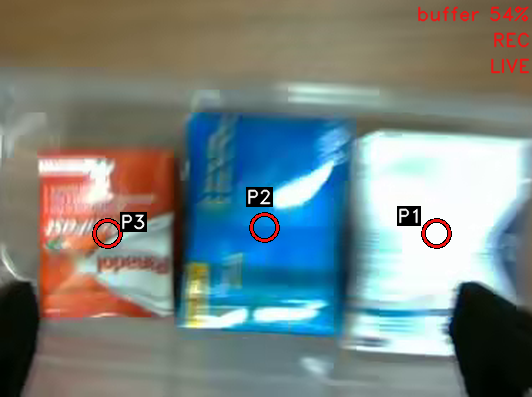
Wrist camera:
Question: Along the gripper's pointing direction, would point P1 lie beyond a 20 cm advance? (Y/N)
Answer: N.

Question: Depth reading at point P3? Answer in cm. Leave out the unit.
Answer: 23.2

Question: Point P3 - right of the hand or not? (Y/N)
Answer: N.

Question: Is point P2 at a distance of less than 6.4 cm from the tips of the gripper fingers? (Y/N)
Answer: N.

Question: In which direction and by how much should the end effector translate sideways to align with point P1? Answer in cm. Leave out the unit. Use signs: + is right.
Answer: +9.4

